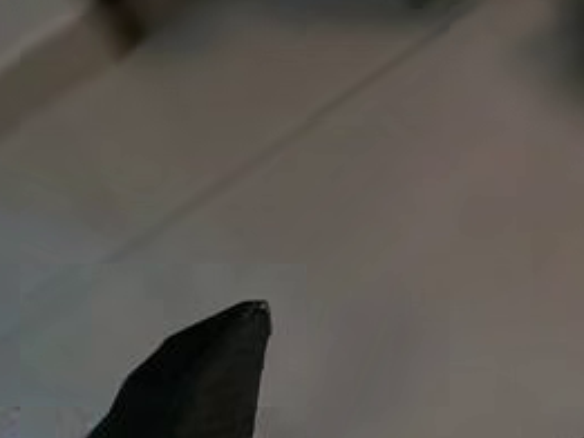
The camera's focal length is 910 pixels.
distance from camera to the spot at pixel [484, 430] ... 32.4 inches
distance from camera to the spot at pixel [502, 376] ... 33.1 inches
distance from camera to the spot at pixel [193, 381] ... 3.6 inches
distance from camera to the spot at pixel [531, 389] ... 32.5 inches
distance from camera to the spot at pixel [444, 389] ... 33.7 inches
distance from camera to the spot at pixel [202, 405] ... 3.5 inches
